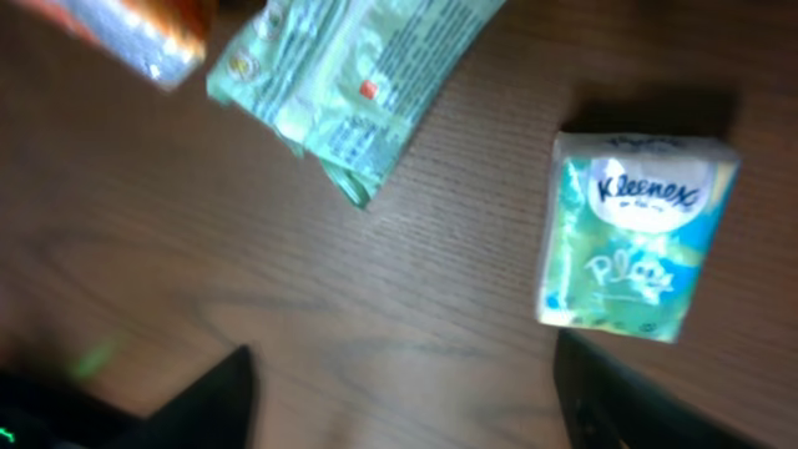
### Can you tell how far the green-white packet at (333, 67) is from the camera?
roughly 133 mm

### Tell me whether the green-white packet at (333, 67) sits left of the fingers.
yes

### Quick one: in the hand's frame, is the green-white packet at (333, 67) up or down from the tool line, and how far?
up: 62 mm

